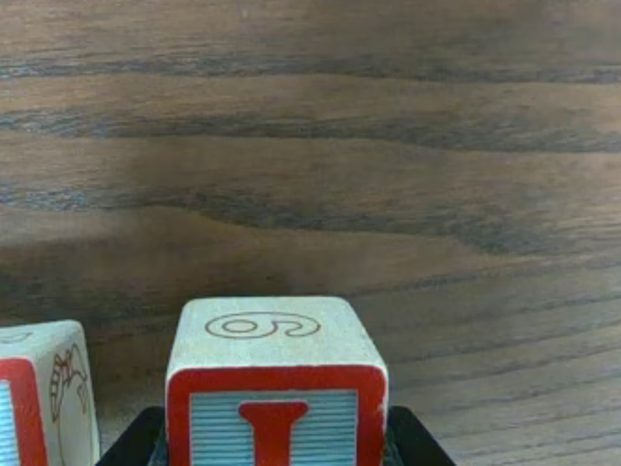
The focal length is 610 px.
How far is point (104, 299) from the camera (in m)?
0.11
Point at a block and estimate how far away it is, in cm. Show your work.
Pixel: (276, 372)
Edge pixels: (167, 428), (385, 428)
Size in the image = 385 - 167 = 218 px
Actual size ~ 2.9 cm
Distance from the camera = focal length * actual size / size in the image = 610 * 2.9 / 218 = 8.1 cm
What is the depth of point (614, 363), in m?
0.12
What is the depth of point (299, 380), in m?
0.08
